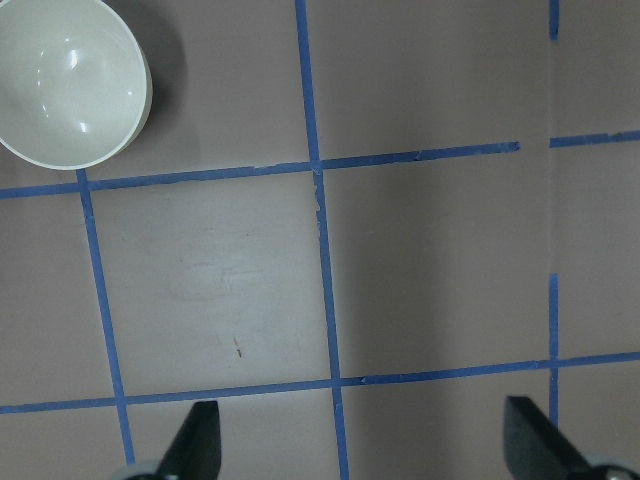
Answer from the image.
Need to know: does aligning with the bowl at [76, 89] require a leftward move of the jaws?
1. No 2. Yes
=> 2
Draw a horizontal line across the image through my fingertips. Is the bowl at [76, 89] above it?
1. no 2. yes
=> 2
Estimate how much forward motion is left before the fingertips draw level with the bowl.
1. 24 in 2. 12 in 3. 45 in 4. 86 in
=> 2
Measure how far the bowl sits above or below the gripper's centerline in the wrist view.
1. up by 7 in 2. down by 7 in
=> 1
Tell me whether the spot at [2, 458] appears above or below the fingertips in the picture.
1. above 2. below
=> 2
